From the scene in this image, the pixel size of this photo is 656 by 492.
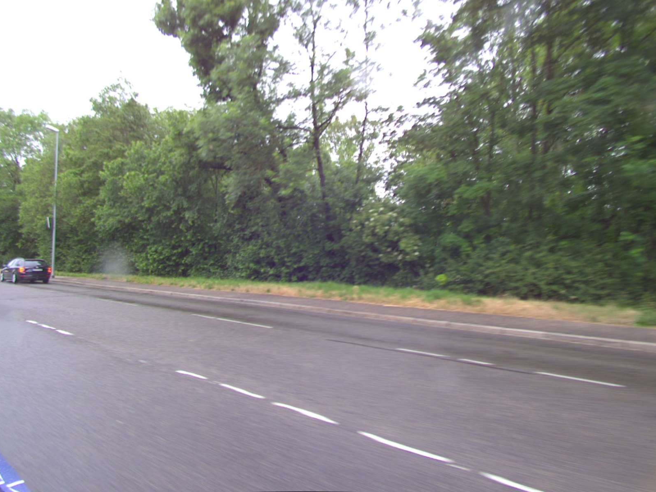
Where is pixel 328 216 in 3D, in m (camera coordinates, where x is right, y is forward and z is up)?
(0.01, 17.67, 1.24)

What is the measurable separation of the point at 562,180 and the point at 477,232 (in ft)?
11.3

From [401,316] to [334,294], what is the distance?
434 centimetres

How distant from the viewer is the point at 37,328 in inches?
323

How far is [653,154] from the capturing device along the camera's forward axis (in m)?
11.5

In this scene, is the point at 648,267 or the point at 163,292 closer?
the point at 648,267

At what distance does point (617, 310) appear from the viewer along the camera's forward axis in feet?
33.5

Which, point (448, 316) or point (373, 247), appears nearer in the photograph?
point (448, 316)

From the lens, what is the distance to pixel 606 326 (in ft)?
30.9

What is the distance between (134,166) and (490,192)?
22.2 meters

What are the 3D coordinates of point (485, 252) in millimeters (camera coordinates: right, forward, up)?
(5161, 13767, -205)

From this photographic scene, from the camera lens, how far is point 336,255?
19.4 metres

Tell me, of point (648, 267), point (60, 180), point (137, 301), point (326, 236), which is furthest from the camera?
point (60, 180)

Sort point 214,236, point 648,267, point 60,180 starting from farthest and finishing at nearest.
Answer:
point 60,180 > point 214,236 > point 648,267

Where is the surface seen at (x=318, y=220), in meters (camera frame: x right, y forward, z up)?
(-0.41, 17.74, 1.08)

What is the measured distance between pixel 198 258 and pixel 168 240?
2531 millimetres

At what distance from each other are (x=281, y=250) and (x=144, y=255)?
1019 centimetres

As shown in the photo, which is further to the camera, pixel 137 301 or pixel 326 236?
pixel 326 236

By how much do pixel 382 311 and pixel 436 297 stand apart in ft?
6.26

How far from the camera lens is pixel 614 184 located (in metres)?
11.1

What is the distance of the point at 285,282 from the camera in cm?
1933

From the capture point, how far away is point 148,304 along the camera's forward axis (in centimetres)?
1382

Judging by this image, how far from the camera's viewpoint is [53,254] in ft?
112
